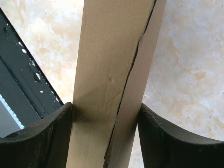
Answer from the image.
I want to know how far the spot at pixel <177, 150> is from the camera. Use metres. About 0.064 metres.
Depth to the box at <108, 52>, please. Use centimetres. Approximately 11.6 centimetres.
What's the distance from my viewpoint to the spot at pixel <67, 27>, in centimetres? I'd estimate 30.4 centimetres.
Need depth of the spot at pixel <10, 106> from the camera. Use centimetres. The camera is 35.2 centimetres from the spot at pixel <10, 106>.
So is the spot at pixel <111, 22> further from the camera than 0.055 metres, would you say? Yes
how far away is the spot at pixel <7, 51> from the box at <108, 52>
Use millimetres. The distance is about 314 millimetres.
